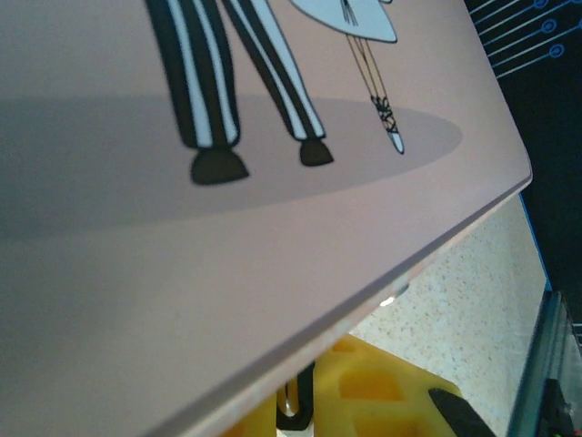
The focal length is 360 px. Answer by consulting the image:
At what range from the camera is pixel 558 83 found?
0.515m

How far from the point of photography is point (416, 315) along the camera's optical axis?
242mm

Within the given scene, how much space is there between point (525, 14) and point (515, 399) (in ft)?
1.724

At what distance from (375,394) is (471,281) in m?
0.302

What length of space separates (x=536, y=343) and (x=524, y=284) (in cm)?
7.3

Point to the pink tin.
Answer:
(273,200)

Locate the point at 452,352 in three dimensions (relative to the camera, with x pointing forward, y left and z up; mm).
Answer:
(268, -123, -103)

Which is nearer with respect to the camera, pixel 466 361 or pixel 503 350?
pixel 466 361

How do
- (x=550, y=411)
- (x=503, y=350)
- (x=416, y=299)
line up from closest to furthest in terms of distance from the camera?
1. (x=416, y=299)
2. (x=503, y=350)
3. (x=550, y=411)

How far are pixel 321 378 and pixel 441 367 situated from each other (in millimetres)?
224

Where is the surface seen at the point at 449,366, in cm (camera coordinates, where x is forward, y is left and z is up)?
(25.9, -11.7, -11.0)

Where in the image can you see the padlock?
(309,387)

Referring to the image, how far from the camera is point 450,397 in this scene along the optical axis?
0.060 meters

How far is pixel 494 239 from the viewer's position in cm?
40.2

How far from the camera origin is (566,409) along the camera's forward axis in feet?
1.403

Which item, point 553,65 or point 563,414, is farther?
point 553,65

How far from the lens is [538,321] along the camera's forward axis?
0.468 meters

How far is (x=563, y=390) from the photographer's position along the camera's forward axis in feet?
1.510

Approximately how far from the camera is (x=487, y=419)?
28.4cm
